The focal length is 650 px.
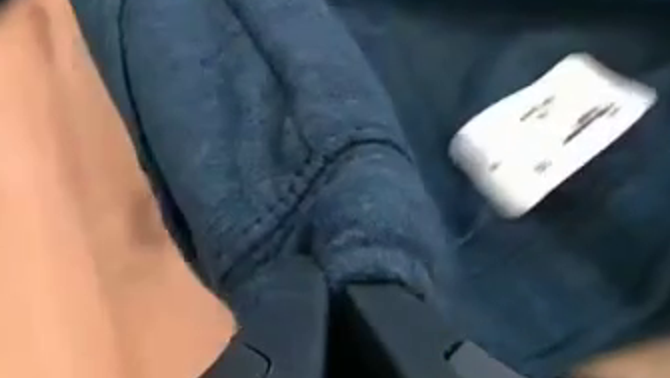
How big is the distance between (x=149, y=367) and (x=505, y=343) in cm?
13.7

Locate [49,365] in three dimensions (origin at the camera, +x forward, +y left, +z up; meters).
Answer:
(0.270, 0.123, -0.076)

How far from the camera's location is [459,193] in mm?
215

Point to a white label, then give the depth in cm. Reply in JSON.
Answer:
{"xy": [555, 129], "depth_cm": 20.8}

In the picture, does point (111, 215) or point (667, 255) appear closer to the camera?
point (667, 255)

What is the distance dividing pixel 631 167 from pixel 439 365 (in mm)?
148

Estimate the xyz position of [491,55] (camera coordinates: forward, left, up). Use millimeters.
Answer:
(232, -53, 47)

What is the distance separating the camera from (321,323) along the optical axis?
8.0 centimetres

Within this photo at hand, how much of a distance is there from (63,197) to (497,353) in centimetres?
21.9

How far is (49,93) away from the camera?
34.7 cm

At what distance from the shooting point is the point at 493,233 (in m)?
0.20

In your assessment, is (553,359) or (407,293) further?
(553,359)

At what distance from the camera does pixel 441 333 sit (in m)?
0.08

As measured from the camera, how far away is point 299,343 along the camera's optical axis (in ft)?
0.24

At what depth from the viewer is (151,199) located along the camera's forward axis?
0.28 metres

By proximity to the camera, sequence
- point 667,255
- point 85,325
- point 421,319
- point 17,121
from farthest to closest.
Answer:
point 17,121, point 85,325, point 667,255, point 421,319

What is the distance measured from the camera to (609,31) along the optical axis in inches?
8.66
